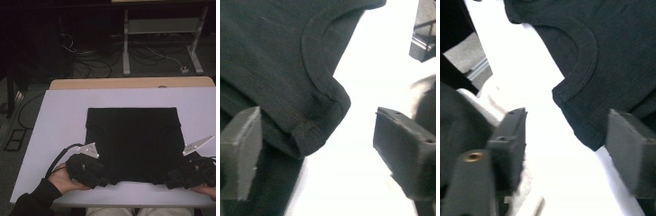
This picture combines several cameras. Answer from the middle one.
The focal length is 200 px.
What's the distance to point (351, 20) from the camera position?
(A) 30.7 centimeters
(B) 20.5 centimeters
B
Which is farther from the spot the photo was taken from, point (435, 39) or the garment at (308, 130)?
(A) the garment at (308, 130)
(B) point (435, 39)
B
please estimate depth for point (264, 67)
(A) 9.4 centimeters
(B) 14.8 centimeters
B
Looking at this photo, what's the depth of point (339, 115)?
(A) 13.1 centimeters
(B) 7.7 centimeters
A
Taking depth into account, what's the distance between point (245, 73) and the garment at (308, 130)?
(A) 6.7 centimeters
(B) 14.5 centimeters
A
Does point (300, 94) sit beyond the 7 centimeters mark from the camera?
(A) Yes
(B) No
A
